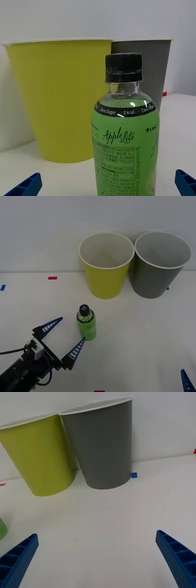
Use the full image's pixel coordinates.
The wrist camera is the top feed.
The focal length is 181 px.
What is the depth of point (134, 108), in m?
0.141
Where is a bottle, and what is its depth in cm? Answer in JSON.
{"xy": [125, 161], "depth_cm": 15.1}
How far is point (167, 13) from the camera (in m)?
0.692
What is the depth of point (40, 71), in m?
0.278
